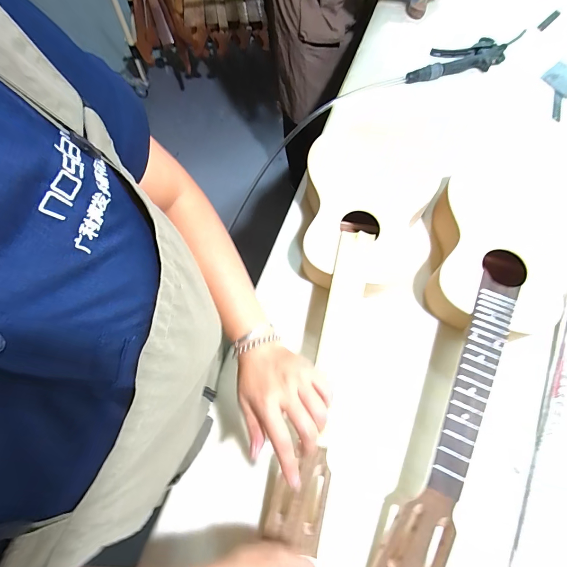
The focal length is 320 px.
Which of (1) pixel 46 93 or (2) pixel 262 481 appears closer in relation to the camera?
(1) pixel 46 93

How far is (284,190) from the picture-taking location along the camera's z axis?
159.1 cm

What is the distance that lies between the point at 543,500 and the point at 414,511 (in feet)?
0.565

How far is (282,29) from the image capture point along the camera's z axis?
0.873 metres

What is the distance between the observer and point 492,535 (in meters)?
0.369

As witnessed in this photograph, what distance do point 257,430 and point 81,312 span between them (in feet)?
0.724

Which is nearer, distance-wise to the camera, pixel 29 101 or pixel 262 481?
pixel 29 101

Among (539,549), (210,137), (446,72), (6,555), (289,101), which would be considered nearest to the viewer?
(6,555)

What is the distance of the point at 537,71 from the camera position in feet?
2.184

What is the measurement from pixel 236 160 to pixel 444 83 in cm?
138.5

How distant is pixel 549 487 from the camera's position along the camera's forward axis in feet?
1.290

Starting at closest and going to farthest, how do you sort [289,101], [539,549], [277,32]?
[539,549] < [277,32] < [289,101]

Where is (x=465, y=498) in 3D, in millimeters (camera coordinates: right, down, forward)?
(198, 235, 352)

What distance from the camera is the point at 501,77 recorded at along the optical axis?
65.4 cm

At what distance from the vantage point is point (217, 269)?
0.354 meters

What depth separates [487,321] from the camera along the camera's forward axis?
0.405 m

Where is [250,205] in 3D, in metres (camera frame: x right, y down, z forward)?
(-0.186, -0.437, 1.798)

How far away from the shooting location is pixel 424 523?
35.6cm

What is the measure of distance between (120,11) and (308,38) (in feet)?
4.732

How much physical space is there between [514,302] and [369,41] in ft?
2.371

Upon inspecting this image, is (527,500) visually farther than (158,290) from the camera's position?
Yes

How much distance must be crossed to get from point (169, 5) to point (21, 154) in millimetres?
2120

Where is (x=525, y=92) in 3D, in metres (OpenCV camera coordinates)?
(0.482, -0.381, 0.641)
